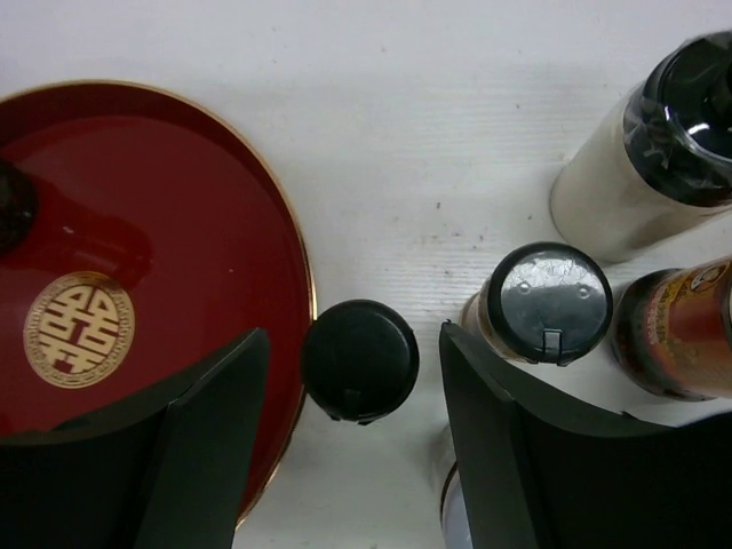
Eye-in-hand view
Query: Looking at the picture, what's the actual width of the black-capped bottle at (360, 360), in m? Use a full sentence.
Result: In reality, the black-capped bottle at (360, 360) is 0.039 m wide.
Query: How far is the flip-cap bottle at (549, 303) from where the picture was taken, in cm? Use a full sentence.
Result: The depth of the flip-cap bottle at (549, 303) is 14.8 cm.
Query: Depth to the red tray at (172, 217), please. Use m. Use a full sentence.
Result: The red tray at (172, 217) is at a depth of 0.277 m.
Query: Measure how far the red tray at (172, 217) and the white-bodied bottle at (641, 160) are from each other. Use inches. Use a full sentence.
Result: The white-bodied bottle at (641, 160) lies at a distance from the red tray at (172, 217) of about 9.8 in.
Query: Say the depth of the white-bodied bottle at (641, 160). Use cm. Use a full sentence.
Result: The white-bodied bottle at (641, 160) lies at roughly 16.6 cm from the camera.
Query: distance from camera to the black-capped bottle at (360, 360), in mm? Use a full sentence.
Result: Measured from the camera, the black-capped bottle at (360, 360) is 150 mm away.
